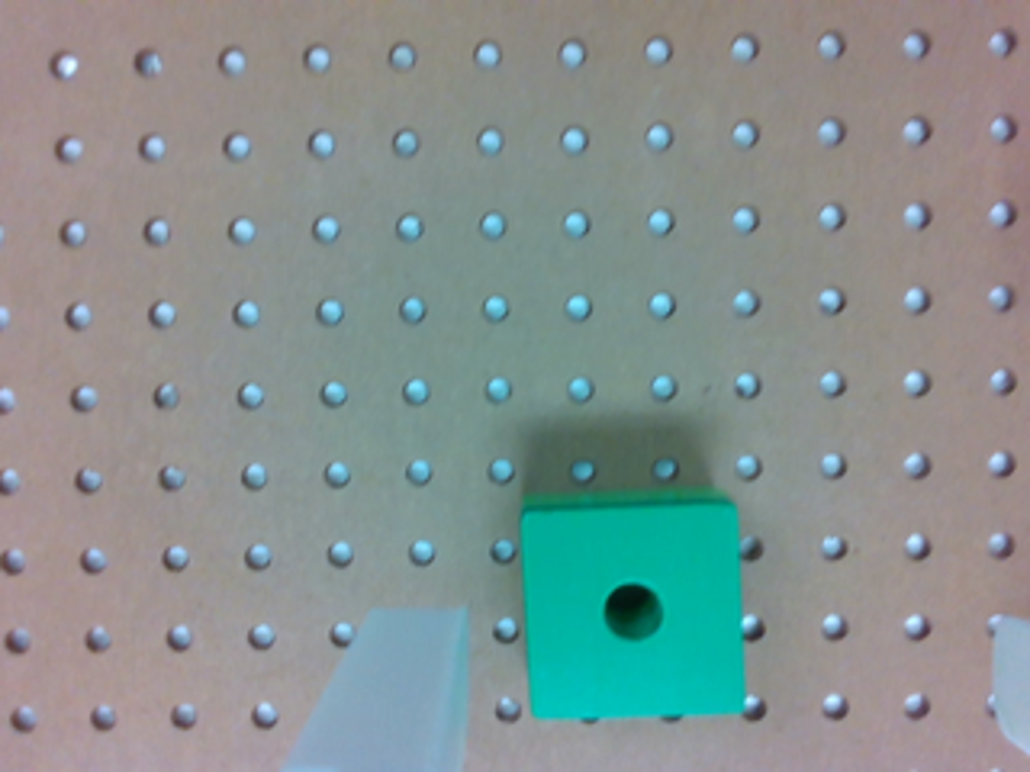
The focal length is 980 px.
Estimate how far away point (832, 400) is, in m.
0.30
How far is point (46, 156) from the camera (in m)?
0.30
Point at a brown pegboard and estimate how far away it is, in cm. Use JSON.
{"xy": [960, 88], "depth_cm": 29.3}
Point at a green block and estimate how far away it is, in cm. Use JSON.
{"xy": [632, 574], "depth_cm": 27.2}
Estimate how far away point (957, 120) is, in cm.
29.4
